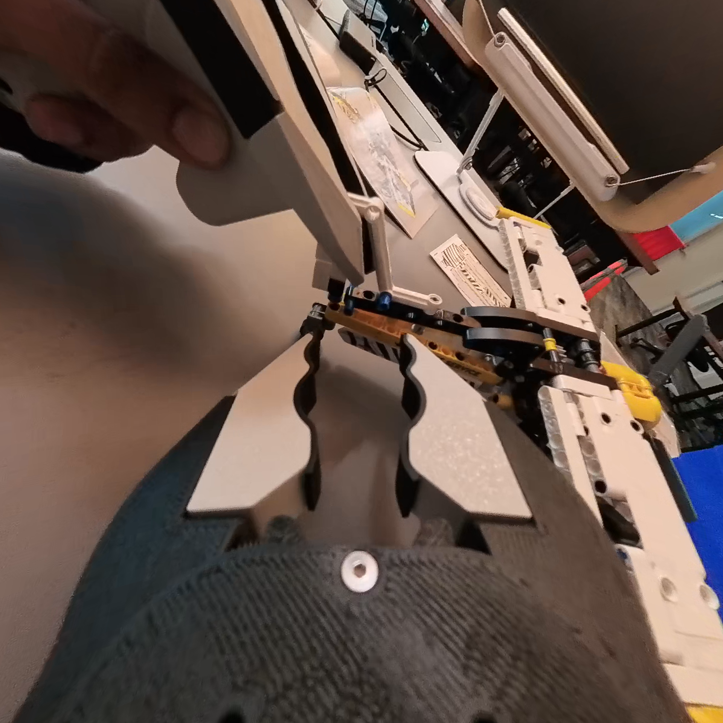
range to the spot at (353, 486)	0.159 meters
depth order the spot at (6, 599) vs the spot at (9, 142) - farther	The spot at (9, 142)
range the spot at (262, 72) to the spot at (718, 211)	7.836 meters
depth at the spot at (421, 383)	0.100 meters
the spot at (718, 211) minus the spot at (258, 298) depth	4.686 meters
distance the spot at (6, 599) to the spot at (258, 298)	0.145 meters
